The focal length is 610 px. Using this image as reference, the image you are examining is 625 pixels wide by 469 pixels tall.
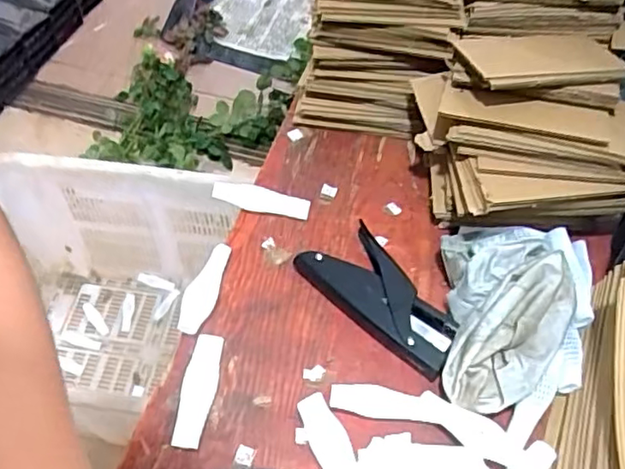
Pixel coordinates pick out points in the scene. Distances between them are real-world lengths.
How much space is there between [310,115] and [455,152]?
0.624 feet

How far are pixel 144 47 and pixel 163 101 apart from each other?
14.51 inches

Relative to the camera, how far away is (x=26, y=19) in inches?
81.07

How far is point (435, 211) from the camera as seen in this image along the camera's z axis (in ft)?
1.88

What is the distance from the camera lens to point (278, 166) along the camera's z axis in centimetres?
63.8

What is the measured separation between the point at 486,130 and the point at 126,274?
1.16 m

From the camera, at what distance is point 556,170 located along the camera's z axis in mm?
516

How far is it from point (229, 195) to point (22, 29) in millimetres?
1809

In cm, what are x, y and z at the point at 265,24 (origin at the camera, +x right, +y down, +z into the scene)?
(-15.9, -71.5, 209.0)

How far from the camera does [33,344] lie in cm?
25.8

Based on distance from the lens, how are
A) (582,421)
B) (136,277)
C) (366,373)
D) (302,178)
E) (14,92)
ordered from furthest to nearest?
(14,92), (136,277), (302,178), (366,373), (582,421)

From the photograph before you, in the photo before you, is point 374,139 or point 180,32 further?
point 180,32

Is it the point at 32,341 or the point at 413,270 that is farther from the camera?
the point at 413,270

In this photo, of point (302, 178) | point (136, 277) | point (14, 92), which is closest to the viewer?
point (302, 178)

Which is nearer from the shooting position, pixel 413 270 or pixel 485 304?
pixel 485 304

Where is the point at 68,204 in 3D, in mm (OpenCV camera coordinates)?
(-531, -64, 1339)

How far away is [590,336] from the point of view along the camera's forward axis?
1.609ft

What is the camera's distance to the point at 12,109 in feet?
6.09

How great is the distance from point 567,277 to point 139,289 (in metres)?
1.18

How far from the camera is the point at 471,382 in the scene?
0.46 metres

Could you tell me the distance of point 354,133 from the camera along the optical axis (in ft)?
2.17

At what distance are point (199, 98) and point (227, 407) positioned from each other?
156.7cm

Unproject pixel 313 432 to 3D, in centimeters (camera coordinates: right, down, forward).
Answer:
(0.1, 14.9, 46.2)
